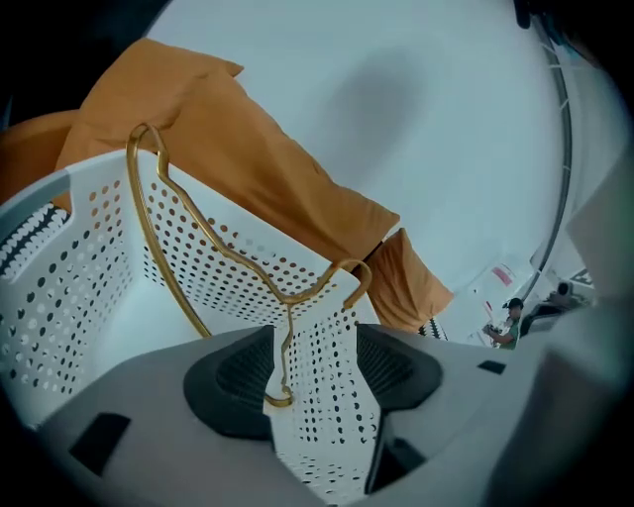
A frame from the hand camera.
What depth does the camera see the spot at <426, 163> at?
392 mm
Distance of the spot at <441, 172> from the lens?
407 mm
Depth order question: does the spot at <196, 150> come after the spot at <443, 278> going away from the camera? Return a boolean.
False
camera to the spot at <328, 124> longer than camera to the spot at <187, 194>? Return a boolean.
True
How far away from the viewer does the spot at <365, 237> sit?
290 mm
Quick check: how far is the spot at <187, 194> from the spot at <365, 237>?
288 mm
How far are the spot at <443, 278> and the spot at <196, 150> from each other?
1155 mm
